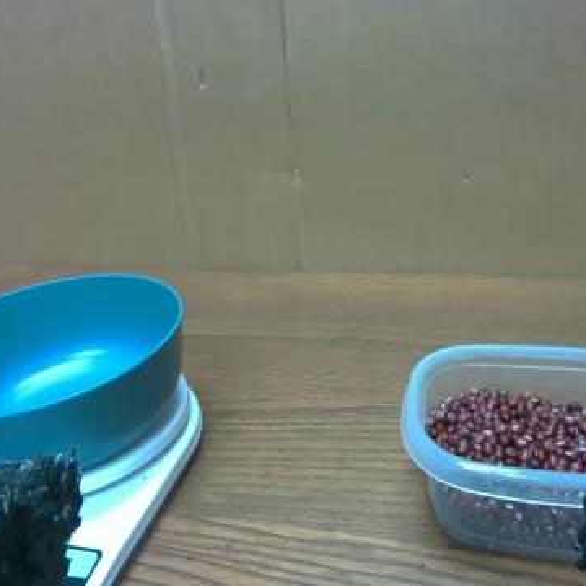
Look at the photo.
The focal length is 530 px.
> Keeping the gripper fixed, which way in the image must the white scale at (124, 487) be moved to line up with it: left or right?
Right
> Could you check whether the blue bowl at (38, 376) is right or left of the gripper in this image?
Left
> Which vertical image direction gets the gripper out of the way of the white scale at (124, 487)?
Up
